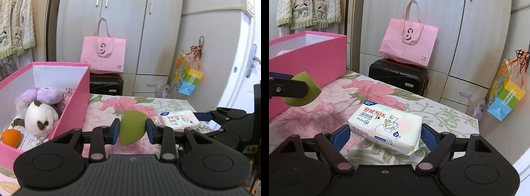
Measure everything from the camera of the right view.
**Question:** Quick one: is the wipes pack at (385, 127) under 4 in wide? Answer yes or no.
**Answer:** yes

